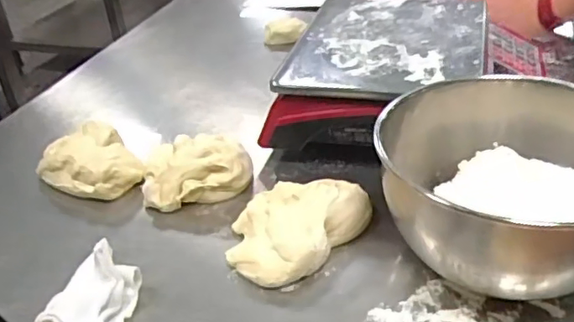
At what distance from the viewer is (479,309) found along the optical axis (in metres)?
0.48

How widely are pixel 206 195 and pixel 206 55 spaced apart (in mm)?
530

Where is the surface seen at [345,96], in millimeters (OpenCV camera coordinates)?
(62, -69, 617)

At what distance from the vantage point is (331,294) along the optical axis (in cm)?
51.5

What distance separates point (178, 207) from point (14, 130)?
0.36 metres

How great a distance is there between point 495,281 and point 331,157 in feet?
0.96

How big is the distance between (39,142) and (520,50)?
673mm

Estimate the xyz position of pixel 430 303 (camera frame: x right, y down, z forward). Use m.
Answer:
(0.121, 0.120, 0.492)

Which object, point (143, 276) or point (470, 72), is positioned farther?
point (470, 72)

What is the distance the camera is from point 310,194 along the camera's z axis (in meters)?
0.56

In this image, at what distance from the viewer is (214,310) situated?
1.677 ft

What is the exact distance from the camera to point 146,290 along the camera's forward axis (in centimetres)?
53.1

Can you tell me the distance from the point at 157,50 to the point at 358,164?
1.819 ft

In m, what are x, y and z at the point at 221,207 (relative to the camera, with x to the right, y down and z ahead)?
(-0.070, 0.050, 0.625)

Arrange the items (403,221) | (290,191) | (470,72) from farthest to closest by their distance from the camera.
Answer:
(470,72)
(290,191)
(403,221)

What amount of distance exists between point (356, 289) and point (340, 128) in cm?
19.7

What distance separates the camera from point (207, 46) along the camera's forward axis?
3.625 ft

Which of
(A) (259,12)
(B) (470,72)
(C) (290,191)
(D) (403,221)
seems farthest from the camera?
(A) (259,12)

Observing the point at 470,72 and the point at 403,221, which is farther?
the point at 470,72

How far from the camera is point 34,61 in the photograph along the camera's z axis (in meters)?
2.59

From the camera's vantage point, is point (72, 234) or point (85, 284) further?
point (72, 234)

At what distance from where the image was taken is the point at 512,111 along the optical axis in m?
0.55

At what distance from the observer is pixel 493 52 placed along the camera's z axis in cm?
73.8
